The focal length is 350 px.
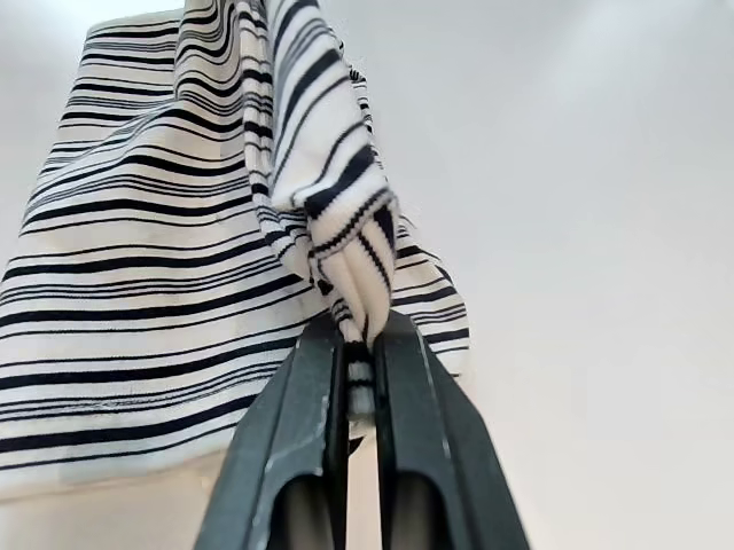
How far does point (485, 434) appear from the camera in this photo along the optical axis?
0.059m

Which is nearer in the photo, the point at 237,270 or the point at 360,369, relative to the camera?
the point at 360,369

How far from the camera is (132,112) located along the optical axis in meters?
0.171

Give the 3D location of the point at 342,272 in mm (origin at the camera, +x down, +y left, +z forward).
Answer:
(-5, 5, 69)

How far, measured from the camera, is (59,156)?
0.503 feet

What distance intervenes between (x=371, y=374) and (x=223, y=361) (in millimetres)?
57

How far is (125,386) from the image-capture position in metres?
0.099

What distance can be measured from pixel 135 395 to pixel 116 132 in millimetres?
134

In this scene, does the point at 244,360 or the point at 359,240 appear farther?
the point at 244,360

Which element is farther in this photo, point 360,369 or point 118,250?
point 118,250

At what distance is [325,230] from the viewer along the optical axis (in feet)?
0.214

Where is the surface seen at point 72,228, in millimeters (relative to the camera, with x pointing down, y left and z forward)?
(-24, 106, 126)

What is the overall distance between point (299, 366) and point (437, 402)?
0.027 metres

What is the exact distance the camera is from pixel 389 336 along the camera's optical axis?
0.232 feet

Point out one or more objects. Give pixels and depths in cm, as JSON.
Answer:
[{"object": "cloth", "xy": [172, 251], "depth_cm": 12.6}]

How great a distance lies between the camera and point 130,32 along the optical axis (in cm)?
18.9

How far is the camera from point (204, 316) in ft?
0.374
